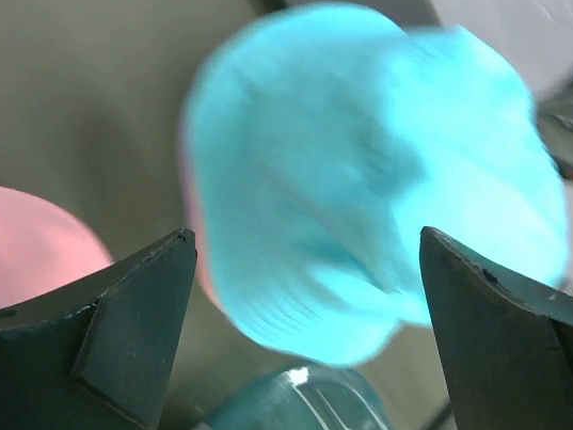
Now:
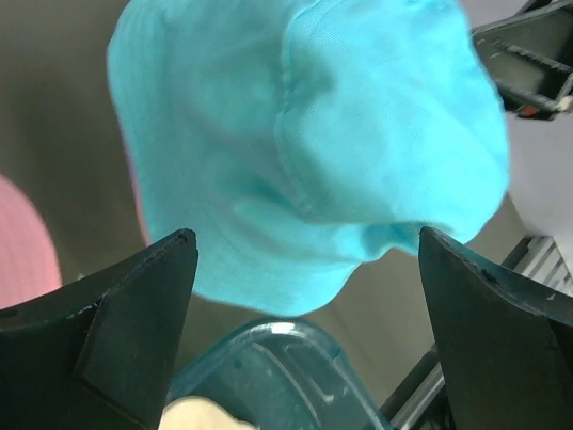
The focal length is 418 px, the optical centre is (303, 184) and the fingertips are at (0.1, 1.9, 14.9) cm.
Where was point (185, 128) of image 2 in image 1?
[263, 191]
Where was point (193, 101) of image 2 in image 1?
[277, 169]
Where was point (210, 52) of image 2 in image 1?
[298, 125]
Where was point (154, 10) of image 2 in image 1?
[238, 76]
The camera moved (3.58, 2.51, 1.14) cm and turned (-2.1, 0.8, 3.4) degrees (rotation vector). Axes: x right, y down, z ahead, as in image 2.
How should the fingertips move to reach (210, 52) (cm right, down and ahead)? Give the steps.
Same point in image 1: (298, 125)
Lens distortion: small
Corrected for the turn = (298, 125) rotated by (2.1, -0.8, -3.4) degrees = (288, 110)
Parallax in x = 288 - 210 = 78 px
Pixels from centre = 288 - 303 = -15 px
Depth = (focal length * move right - pixels from centre * move ahead) / parallax = (418 * 3.58 - (-15) * 1.14) / 78 = (1496.44 - (-17.1)) / 78 = 1513.54 / 78 = 19.4 cm
Right of the camera = (x - centre x) * depth / focal length = (210 - 303) * 19.4 / 418 = -4.3 cm
Down from the camera = (y - centre y) * depth / focal length = (52 - 184) * 19.4 / 418 = -6.1 cm
Offset = (right, down, depth) - fingertips = (-4.3, -6.1, 19.4) - (0.1, 1.9, 14.9) = (-4.4, -8.0, 4.5) cm
Is that point where the fingertips would close? no
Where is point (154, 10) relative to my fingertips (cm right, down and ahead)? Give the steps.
Same point in image 1: (238, 76)
Lens distortion: small
Corrected for the turn = (238, 76) rotated by (2.1, -0.8, -3.4) degrees = (224, 64)
Parallax in x = 224 - 154 = 70 px
Pixels from centre = 224 - 303 = -79 px
Depth = (focal length * move right - pixels from centre * move ahead) / parallax = (418 * 3.58 - (-79) * 1.14) / 70 = (1496.44 - (-90.06)) / 70 = 1586.5 / 70 = 22.7 cm
Right of the camera = (x - centre x) * depth / focal length = (154 - 303) * 22.7 / 418 = -8.1 cm
Down from the camera = (y - centre y) * depth / focal length = (10 - 184) * 22.7 / 418 = -9.4 cm
Offset = (right, down, depth) - fingertips = (-8.1, -9.4, 22.7) - (0.1, 1.9, 14.9) = (-8.2, -11.3, 7.8) cm
Is that point where the fingertips would close? no
